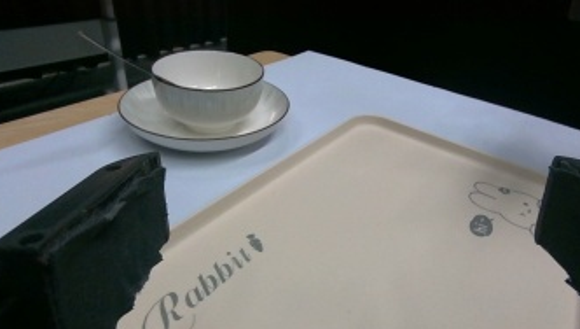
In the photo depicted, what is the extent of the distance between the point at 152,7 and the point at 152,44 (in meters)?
0.22

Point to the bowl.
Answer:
[208, 90]

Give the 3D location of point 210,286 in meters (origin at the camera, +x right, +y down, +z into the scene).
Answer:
(-0.051, 0.079, 0.252)

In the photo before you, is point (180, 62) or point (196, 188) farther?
point (180, 62)

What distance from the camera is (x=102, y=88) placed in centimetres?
199.7

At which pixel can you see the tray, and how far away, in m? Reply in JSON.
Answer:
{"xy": [365, 233], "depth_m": 0.304}

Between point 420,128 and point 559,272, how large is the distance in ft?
0.79

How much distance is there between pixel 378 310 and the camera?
244 mm

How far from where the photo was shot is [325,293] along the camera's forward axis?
0.25m

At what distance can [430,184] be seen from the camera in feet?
1.20

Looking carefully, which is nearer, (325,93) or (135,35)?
(325,93)

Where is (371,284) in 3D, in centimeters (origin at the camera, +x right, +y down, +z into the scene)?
(5.7, 8.3, 26.1)

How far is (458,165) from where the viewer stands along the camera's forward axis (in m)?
0.40

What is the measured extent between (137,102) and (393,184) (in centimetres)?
29.4

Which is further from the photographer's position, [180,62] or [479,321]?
[180,62]

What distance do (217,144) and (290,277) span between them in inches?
6.10

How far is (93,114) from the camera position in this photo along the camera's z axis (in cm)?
49.7

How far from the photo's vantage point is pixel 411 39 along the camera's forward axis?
1021 mm

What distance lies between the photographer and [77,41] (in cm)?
166.7
